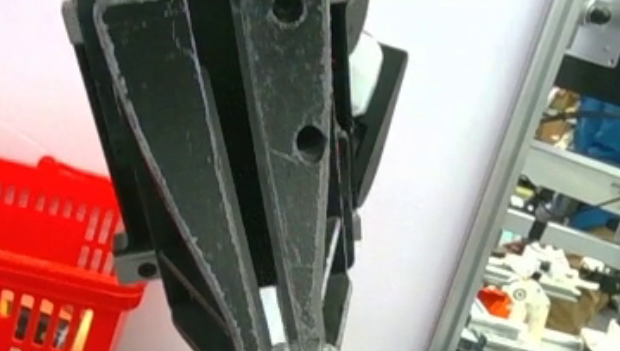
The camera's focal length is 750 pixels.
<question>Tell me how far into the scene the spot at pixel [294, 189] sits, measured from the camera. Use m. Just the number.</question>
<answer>0.183</answer>
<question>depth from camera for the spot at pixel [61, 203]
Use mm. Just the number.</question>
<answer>850</answer>
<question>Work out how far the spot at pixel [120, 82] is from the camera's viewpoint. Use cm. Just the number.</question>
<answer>18.1</answer>
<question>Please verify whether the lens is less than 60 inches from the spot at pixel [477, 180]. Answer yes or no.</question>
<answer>yes</answer>
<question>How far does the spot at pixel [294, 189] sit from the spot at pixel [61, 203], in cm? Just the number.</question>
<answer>72.3</answer>
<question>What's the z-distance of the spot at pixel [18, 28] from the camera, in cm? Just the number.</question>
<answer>84.0</answer>
